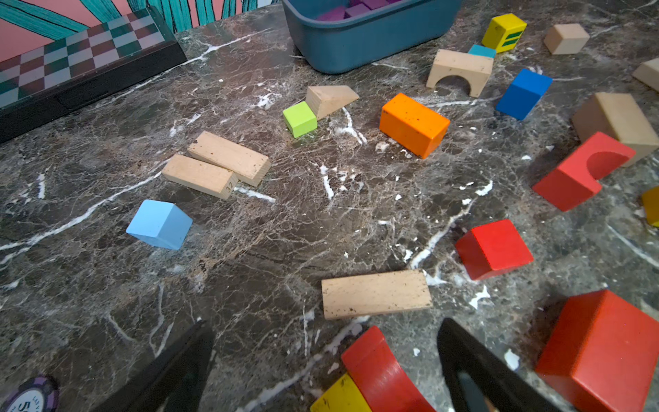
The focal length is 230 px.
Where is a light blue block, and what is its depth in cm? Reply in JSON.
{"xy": [161, 224], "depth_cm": 18.7}
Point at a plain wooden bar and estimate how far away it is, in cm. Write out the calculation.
Location: (392, 292)
Opposite edges: (323, 300), (428, 288)
Apparent size = √((428 - 323)² + (300 - 288)²) = 106 px
Real size ≈ 7.5 cm
Depth = focal length · real size / apparent size = 230 · 7.5 / 106 = 16.3 cm
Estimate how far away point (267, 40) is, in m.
0.37
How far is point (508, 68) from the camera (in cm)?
28.9
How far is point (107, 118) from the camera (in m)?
0.31
